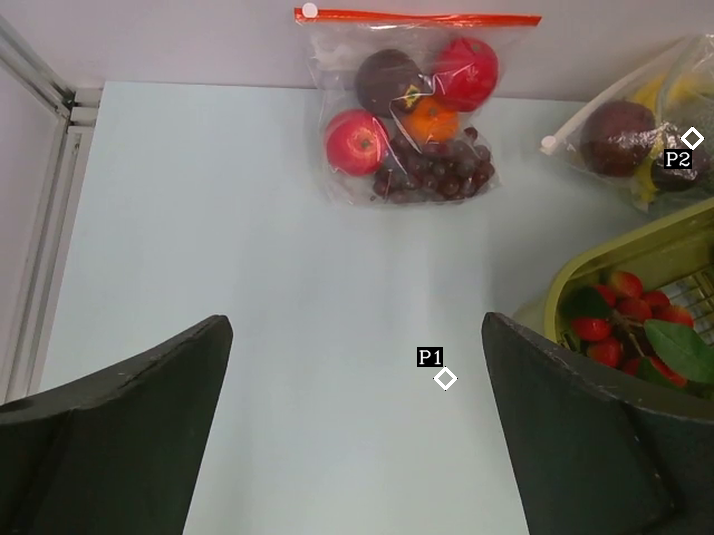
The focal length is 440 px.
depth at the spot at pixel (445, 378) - 492 mm.
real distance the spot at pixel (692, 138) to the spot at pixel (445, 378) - 377 mm.
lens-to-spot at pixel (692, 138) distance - 471 mm.
